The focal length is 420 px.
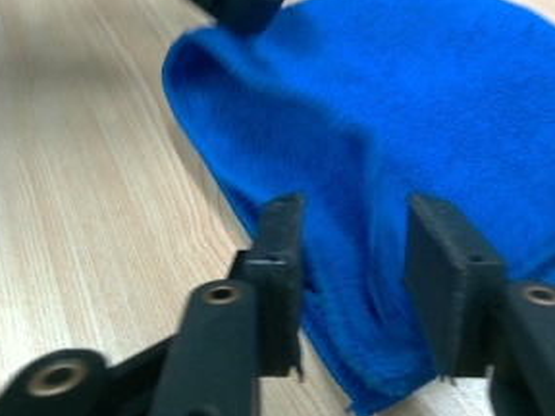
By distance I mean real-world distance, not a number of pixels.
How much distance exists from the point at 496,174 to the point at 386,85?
0.181 feet

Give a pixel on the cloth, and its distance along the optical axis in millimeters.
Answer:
(490, 85), 145 millimeters

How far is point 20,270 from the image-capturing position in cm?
17.2

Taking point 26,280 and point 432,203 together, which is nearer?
point 432,203

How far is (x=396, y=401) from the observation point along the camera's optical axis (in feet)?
0.319

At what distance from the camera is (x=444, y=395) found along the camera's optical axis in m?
0.118

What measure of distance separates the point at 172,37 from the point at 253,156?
0.370 feet

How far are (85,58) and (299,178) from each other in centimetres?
16.0

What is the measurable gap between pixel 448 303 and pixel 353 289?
40mm

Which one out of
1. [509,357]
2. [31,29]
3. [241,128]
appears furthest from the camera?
[31,29]

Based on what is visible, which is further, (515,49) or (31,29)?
(31,29)

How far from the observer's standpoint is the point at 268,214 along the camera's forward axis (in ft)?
0.301

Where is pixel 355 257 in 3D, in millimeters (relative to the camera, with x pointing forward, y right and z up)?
(117, 22, -14)

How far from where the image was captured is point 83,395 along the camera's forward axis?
55 millimetres

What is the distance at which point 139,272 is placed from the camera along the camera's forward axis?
0.528ft

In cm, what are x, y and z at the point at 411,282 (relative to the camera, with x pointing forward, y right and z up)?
(9.1, 3.0, -1.7)

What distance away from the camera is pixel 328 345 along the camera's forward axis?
0.123 metres

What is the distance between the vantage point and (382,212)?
4.71 inches
